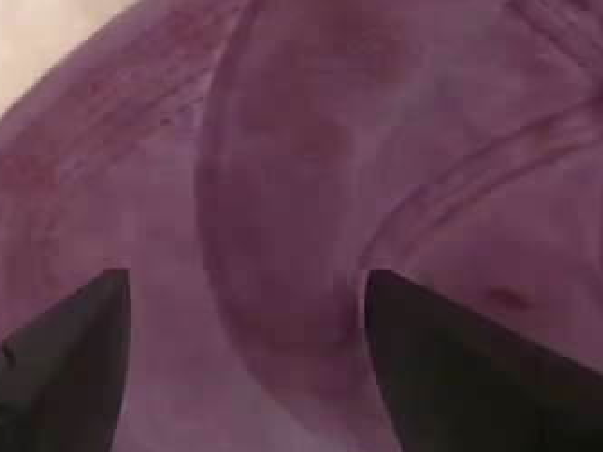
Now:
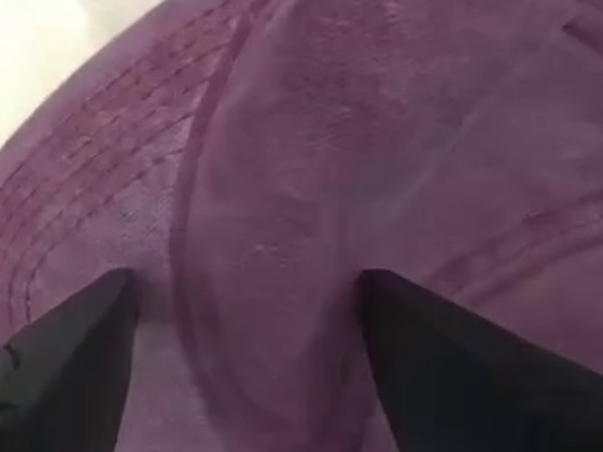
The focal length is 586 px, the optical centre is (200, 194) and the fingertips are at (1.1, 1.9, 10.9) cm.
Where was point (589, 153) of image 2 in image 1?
[513, 99]
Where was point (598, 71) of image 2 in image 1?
[518, 30]
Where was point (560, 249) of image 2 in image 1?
[492, 179]
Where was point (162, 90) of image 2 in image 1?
[182, 49]
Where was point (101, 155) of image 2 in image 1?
[122, 108]
